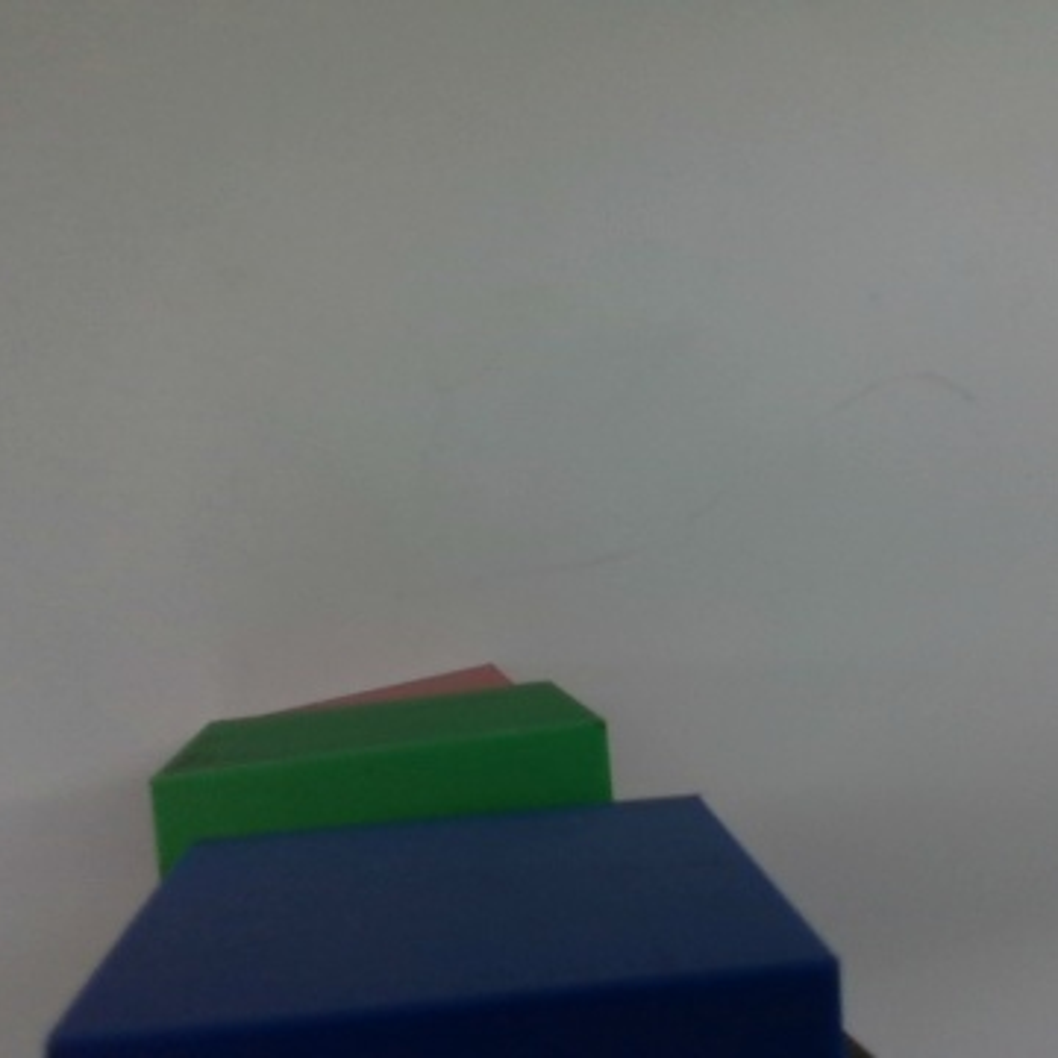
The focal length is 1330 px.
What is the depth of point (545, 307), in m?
0.234
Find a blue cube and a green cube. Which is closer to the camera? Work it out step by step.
Blue cube: at (568, 930), depth: about 16.1 cm
Green cube: at (489, 750), depth: about 20.3 cm
Depths: 16.1 < 20.3
Closer: blue cube
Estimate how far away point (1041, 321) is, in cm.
23.9
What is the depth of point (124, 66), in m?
0.225
